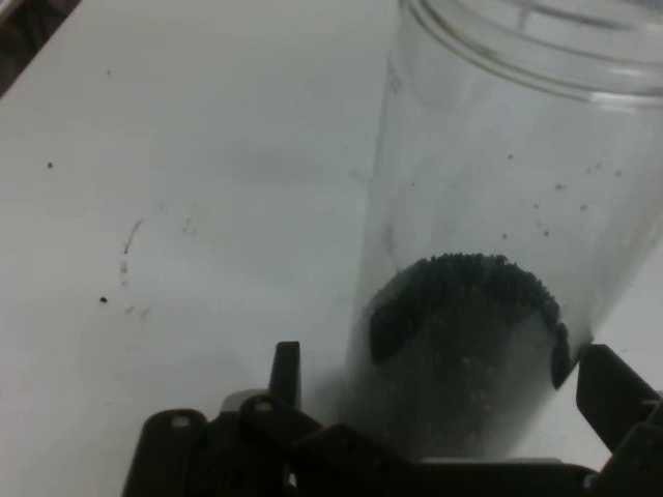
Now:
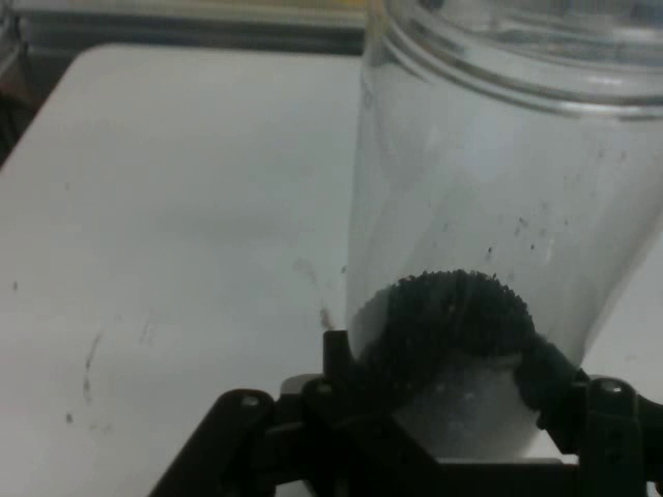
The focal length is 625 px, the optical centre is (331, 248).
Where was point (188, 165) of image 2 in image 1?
[238, 63]
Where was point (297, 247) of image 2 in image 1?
[353, 156]
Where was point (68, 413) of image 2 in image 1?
[103, 296]
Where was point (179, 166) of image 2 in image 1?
[229, 64]
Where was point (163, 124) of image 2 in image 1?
[213, 21]
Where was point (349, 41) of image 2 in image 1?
out of view
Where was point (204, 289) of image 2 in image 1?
[252, 187]
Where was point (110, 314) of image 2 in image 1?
[151, 202]
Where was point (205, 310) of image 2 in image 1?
[252, 208]
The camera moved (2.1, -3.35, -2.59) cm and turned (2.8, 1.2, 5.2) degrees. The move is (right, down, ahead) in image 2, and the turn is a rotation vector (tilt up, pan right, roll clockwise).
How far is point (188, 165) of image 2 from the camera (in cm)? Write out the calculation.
Match in image 1: (238, 63)
Lens distortion: small
Corrected for the turn = (238, 63) rotated by (-2.8, -1.2, -5.2) degrees = (211, 105)
Parallax in y = 105 - 165 = -60 px
Pixels from centre = 105 - 248 = -143 px
Depth = (focal length · move down - pixels from centre · move ahead) / parallax = (625 · (-3.35) - (-143) · (-2.59)) / (-60) = (-2093.75 - 370.37) / (-60) = -2464.12 / (-60) = 41.1 cm
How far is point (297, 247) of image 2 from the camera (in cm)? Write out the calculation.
Match in image 1: (353, 156)
Lens distortion: small
Corrected for the turn = (353, 156) rotated by (-2.8, -1.2, -5.2) degrees = (333, 186)
Parallax in y = 186 - 247 = -61 px
Pixels from centre = 186 - 248 = -62 px
Depth = (focal length · move down - pixels from centre · move ahead) / parallax = (625 · (-3.35) - (-62) · (-2.59)) / (-61) = (-2093.75 - 160.58) / (-61) = -2254.33 / (-61) = 37.0 cm
